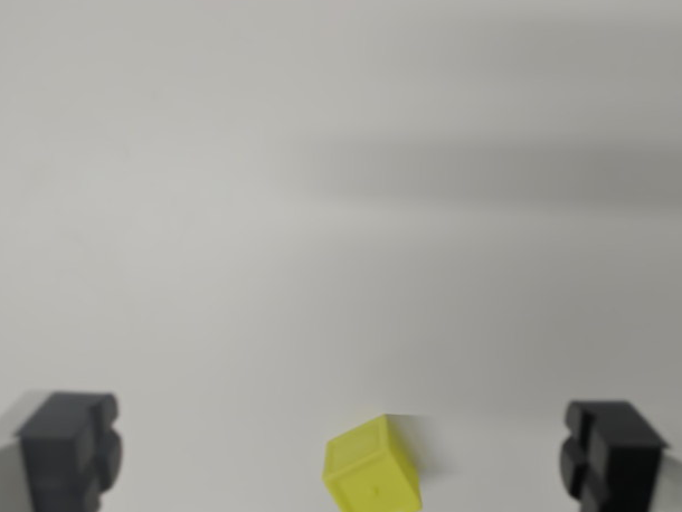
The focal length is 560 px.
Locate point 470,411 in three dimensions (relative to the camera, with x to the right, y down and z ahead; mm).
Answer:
(102, 123, 447)

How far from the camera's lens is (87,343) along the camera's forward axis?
45.3cm

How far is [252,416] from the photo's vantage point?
0.46m

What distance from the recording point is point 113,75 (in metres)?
0.42

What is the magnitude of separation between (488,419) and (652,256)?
0.17 m

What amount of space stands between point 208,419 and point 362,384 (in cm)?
12.8

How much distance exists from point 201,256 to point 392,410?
0.634 feet

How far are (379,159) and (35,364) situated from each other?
318 mm

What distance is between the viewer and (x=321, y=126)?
418 millimetres

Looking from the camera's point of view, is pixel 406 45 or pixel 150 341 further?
pixel 150 341

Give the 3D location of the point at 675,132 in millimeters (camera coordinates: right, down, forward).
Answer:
(239, -88, 407)

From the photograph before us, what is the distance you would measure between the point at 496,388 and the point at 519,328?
51 mm

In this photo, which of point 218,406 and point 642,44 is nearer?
point 642,44

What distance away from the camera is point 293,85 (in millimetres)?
414

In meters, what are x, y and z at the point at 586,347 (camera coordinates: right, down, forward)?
(0.188, 0.070, 0.434)

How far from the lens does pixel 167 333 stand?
44.9cm

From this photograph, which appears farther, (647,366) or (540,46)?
(647,366)

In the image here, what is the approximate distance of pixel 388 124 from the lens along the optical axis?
41.5 cm

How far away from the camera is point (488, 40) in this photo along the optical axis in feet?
1.32

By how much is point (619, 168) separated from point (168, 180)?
0.33 metres

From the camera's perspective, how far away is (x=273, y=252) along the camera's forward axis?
0.43 meters
